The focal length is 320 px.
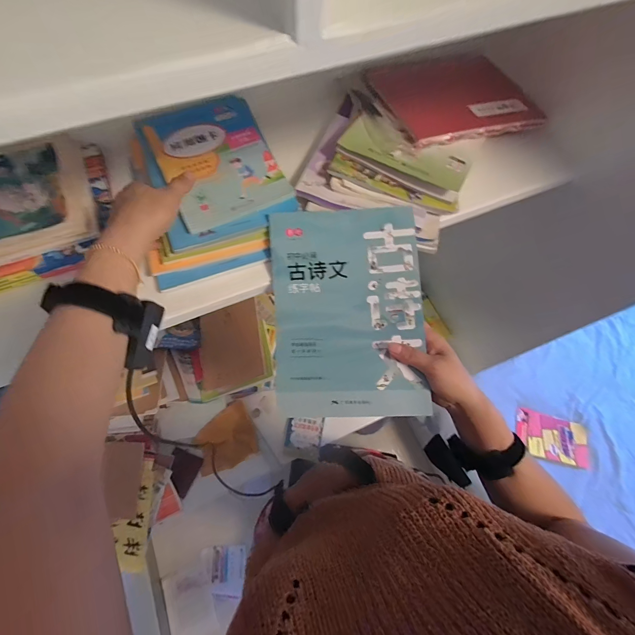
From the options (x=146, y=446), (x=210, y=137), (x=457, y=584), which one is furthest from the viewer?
(x=146, y=446)

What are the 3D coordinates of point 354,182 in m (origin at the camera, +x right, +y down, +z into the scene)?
(0.052, -0.189, 0.443)

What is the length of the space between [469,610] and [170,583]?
1.67m

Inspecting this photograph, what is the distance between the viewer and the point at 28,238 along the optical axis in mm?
372

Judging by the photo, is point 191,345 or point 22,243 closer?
point 22,243

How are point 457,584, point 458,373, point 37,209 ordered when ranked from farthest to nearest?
point 37,209 > point 458,373 > point 457,584

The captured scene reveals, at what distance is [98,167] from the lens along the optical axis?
45.5cm

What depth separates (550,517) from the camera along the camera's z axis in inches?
13.58

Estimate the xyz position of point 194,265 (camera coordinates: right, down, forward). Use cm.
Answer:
(-15.6, -6.6, 40.0)

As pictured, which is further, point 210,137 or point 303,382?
point 210,137

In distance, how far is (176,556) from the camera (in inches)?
55.03

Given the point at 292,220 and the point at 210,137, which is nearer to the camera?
the point at 292,220

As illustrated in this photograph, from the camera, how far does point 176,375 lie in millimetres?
835

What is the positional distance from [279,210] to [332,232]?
0.248ft

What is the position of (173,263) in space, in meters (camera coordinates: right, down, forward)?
(-0.179, -0.067, 0.394)

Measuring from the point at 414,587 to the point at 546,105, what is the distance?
72.1 cm

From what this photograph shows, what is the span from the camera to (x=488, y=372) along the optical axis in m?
1.27

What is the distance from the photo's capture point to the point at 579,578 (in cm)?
19.6

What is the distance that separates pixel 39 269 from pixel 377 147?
0.47m

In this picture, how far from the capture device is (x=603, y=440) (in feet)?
3.97

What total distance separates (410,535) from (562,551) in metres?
0.10

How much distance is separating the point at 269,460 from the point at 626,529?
1.27m

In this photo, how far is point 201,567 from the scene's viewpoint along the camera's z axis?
138.6 cm
